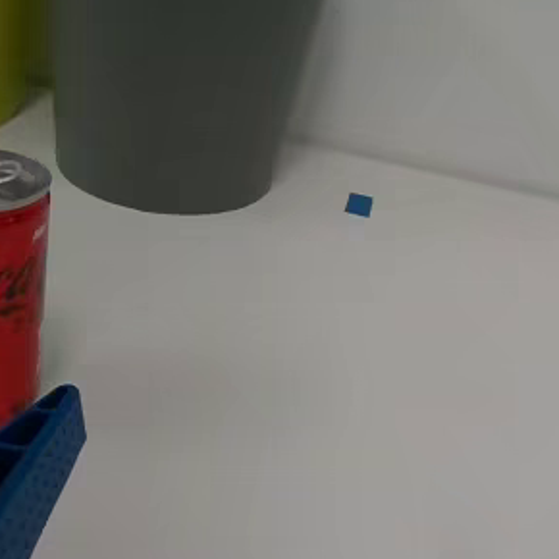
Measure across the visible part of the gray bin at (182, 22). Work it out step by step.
Physical size ≈ 16.1 cm
Edges: (50, 2), (303, 56)
Size in the image = √((303 - 50)² + (56 - 2)²) = 259 px
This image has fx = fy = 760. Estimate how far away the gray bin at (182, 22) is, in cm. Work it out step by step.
Depth = focal length × physical size / size in the image = 760 × 16.1 / 259 = 47.2 cm
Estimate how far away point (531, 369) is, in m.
0.424
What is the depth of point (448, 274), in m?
0.508
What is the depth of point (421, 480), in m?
0.325
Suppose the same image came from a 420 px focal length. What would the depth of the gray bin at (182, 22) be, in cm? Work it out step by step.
Depth = focal length × physical size / size in the image = 420 × 16.1 / 259 = 26.1 cm
